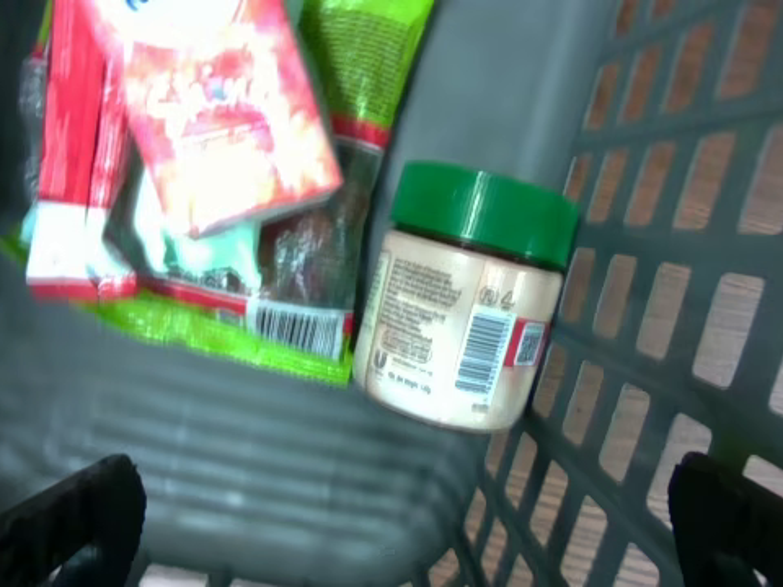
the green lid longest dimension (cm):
6
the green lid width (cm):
2
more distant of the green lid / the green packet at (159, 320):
green packet
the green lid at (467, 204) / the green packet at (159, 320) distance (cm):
13
